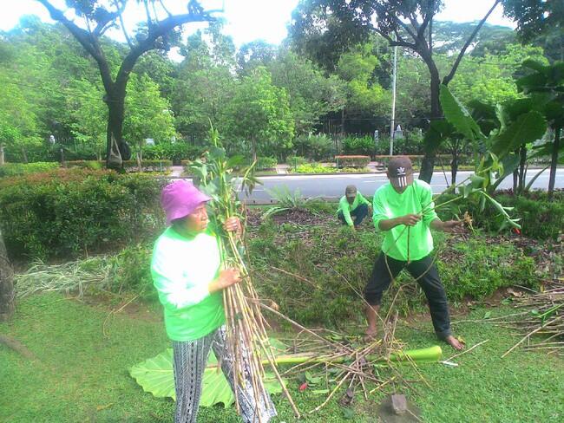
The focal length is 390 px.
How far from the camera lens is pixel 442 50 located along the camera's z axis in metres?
39.8

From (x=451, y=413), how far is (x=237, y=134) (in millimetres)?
20607

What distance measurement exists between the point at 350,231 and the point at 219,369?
3494 millimetres

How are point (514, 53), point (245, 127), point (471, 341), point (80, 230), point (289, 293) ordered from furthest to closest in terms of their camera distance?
point (514, 53)
point (245, 127)
point (80, 230)
point (289, 293)
point (471, 341)

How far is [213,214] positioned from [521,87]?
6439 millimetres

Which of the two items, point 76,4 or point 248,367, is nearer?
point 248,367

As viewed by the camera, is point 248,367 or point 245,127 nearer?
point 248,367

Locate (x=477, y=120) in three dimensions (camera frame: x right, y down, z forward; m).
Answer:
(3.28, -1.54, 6.54)

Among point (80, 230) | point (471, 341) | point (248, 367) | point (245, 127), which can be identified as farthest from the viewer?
point (245, 127)

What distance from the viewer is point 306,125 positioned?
27.5m

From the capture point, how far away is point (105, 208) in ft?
17.7

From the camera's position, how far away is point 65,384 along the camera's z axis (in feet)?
9.59

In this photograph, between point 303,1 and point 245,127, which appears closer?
point 303,1

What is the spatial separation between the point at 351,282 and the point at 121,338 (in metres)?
2.28

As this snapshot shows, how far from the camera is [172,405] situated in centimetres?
266

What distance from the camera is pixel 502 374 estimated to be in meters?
2.85

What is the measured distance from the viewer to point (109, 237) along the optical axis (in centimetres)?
551

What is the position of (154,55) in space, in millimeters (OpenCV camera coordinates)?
(-10986, -13444, 33438)

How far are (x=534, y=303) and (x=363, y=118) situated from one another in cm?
2865

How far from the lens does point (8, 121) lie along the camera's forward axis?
19516 millimetres

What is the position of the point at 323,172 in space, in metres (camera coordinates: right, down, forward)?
(2.35, -2.25, 22.22)

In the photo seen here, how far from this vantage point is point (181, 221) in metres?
1.84

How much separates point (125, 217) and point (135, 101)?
16.9 m
